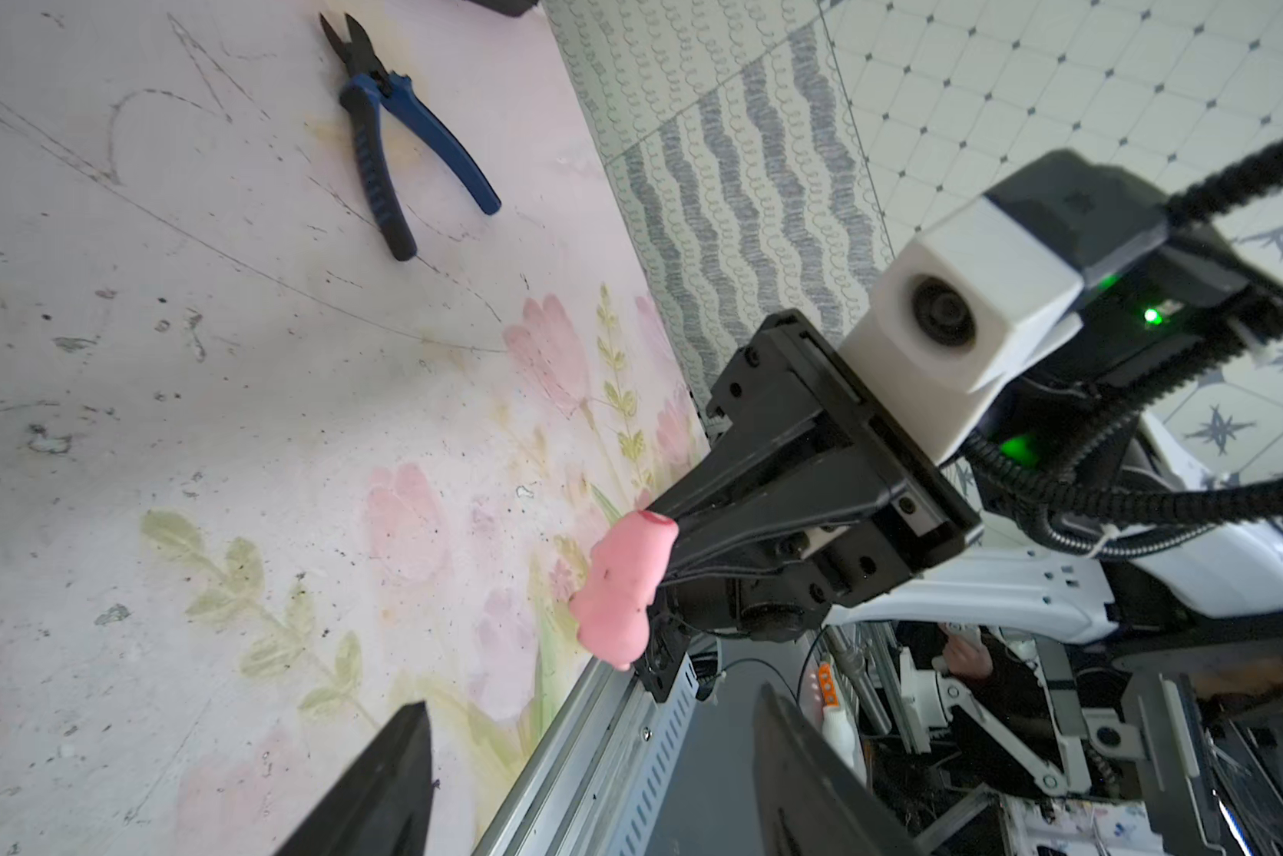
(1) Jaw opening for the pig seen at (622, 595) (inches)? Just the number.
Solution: 0.8
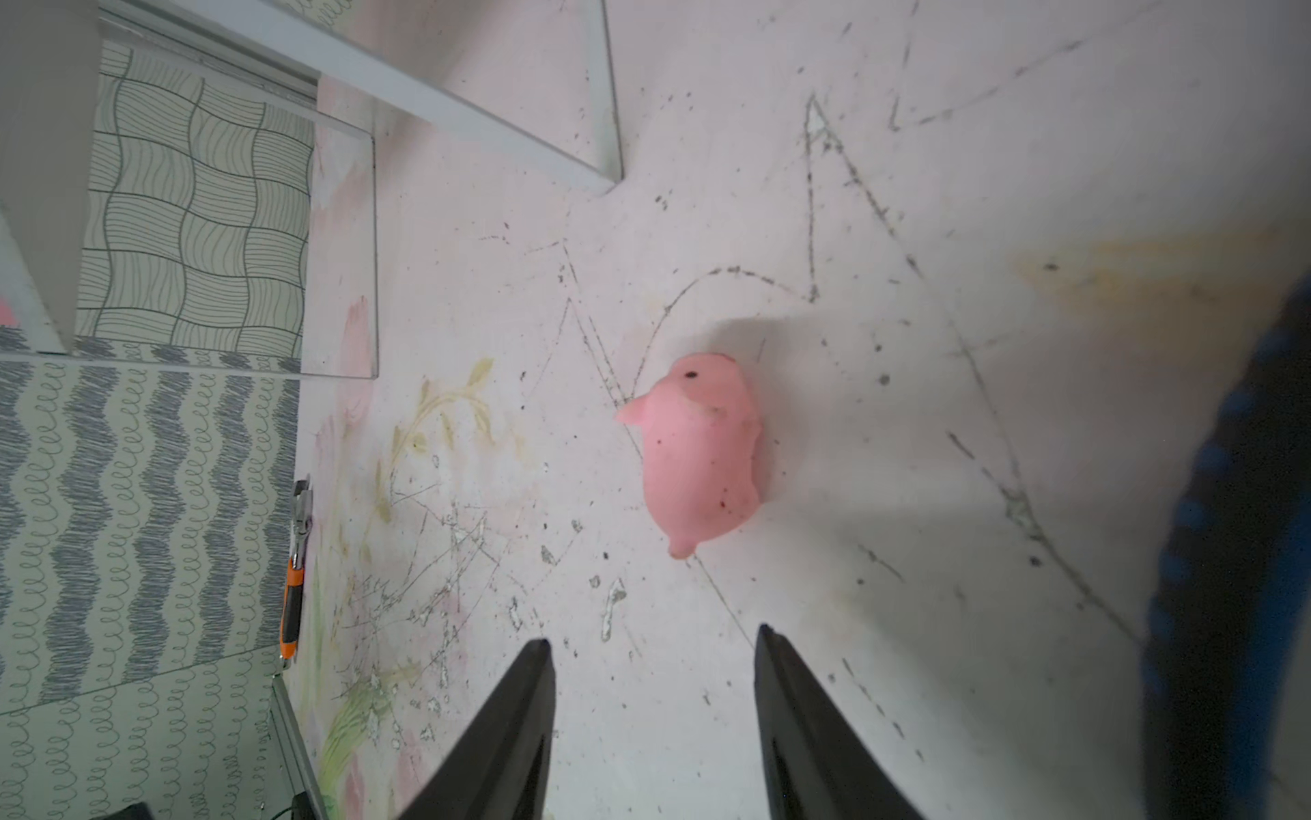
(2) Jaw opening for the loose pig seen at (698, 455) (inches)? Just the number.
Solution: 1.4
